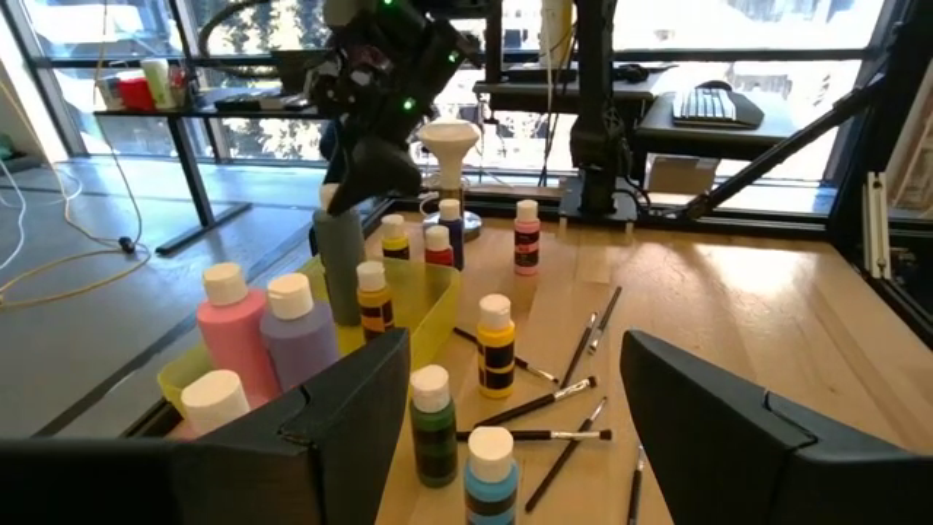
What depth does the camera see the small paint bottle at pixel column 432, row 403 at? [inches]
12.9 in

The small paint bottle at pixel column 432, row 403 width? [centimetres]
3.3 cm

